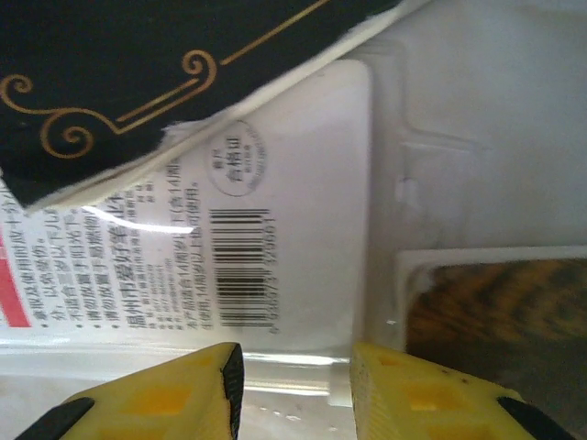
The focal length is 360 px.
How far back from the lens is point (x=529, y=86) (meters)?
0.076m
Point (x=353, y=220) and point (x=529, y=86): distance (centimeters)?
4.7cm
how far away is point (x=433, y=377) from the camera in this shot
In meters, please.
0.071m
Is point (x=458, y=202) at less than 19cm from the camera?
yes
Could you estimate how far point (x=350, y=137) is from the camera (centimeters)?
8.1cm
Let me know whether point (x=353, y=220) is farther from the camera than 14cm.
no
